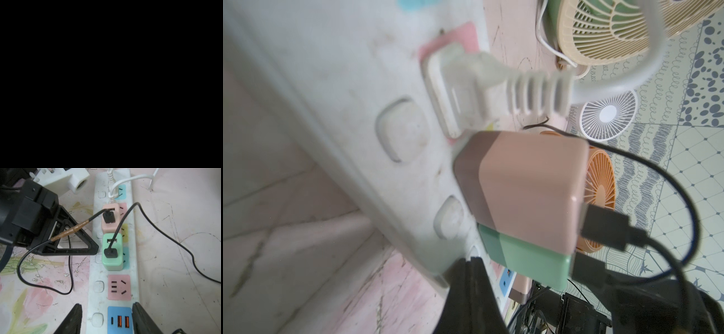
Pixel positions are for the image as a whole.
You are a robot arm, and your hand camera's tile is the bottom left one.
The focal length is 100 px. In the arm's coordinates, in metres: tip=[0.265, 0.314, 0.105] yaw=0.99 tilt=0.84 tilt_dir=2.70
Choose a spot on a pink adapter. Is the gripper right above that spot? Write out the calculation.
Pink adapter: pixel (110, 227)
Going straight down, the gripper lands at: (112, 303)
Error right in the picture ≈ 0.004 m
Error up in the picture ≈ 0.087 m
Picture right, in the arm's axes = (cos(yaw), sin(yaw)) = (cos(0.99), sin(0.99)) = (0.549, 0.836)
Picture up, in the arm's axes = (-sin(yaw), cos(yaw)) = (-0.836, 0.549)
Move = error right × picture right + error up × picture up = 0.004 × (0.549, 0.836) + 0.087 × (-0.836, 0.549) = (-0.071, 0.051) m
New position = tip + move = (0.265, 0.314) + (-0.071, 0.051) = (0.194, 0.365) m
Distance to move = √((-0.071)² + 0.051²) = 0.087 m
Lined up (within 0.02 m)? 0.087 ≥ 0.02, so no
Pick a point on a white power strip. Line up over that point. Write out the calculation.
White power strip: pixel (92, 271)
Going straight down, the gripper lands at: (112, 303)
Error right in the picture ≈ -0.033 m
Error up in the picture ≈ 0.044 m
Picture right, in the arm's axes = (cos(yaw), sin(yaw)) = (cos(0.99), sin(0.99)) = (0.549, 0.836)
Picture up, in the arm's axes = (-sin(yaw), cos(yaw)) = (-0.836, 0.549)
Move = error right × picture right + error up × picture up = -0.033 × (0.549, 0.836) + 0.044 × (-0.836, 0.549) = (-0.055, -0.003) m
New position = tip + move = (0.265, 0.314) + (-0.055, -0.003) = (0.210, 0.311) m
Distance to move = √((-0.055)² + (-0.003)²) = 0.055 m
Lined up to begin with (within 0.02 m)? 0.055 ≥ 0.02, so no
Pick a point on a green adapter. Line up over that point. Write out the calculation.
Green adapter: pixel (112, 264)
Going straight down, the gripper lands at: (112, 303)
Error right in the picture ≈ 0.005 m
Error up in the picture ≈ 0.044 m
Picture right, in the arm's axes = (cos(yaw), sin(yaw)) = (cos(0.99), sin(0.99)) = (0.549, 0.836)
Picture up, in the arm's axes = (-sin(yaw), cos(yaw)) = (-0.836, 0.549)
Move = error right × picture right + error up × picture up = 0.005 × (0.549, 0.836) + 0.044 × (-0.836, 0.549) = (-0.034, 0.028) m
New position = tip + move = (0.265, 0.314) + (-0.034, 0.028) = (0.231, 0.342) m
Distance to move = √((-0.034)² + 0.028²) = 0.044 m
Lined up to begin with (within 0.02 m)? 0.044 ≥ 0.02, so no
